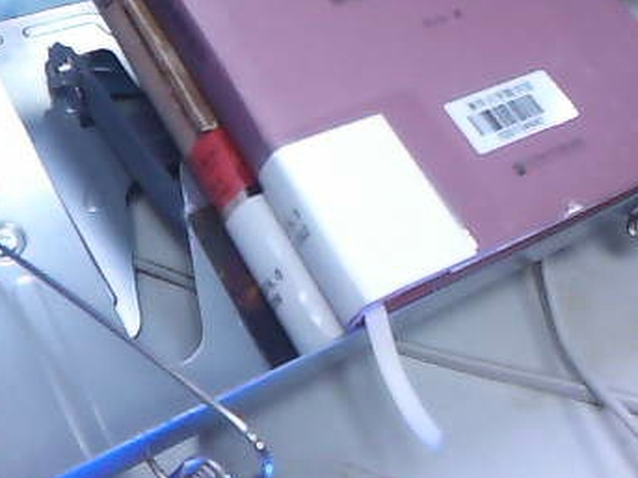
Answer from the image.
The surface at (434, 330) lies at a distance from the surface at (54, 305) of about 0.134 m.
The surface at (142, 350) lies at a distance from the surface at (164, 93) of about 0.076 m.
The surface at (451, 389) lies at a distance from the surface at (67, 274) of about 0.127 m.
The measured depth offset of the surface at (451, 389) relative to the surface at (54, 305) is 0.063 m.
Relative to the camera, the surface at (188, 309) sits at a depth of 0.287 m.
